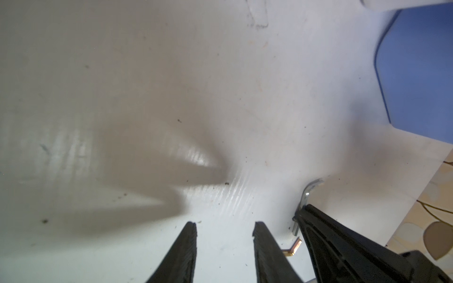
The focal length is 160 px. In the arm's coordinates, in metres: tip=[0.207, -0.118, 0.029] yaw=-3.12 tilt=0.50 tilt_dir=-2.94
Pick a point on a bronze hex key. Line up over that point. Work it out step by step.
Bronze hex key: at (294, 248)
Where the gripper would land: (209, 206)
Gap right in the picture ~ 0.110 m
Gap up in the picture ~ -0.107 m
Picture right, in the arm's axes = (cos(yaw), sin(yaw)) = (cos(-3.12), sin(-3.12)) = (-1.000, -0.022)
Picture up, in the arm's axes = (-sin(yaw), cos(yaw)) = (0.022, -1.000)
Move = gap right * picture right + gap up * picture up = 0.110 * (-1.000, -0.022) + (-0.107) * (0.022, -1.000) = (-0.112, 0.105) m
Goal = tip + move = (0.207, -0.118) + (-0.112, 0.105) = (0.095, -0.013) m
Distance to move = sqrt((-0.112)**2 + 0.105**2) = 0.154 m
Lined up before moving (within 0.02 m)? 0.154 >= 0.02, so no
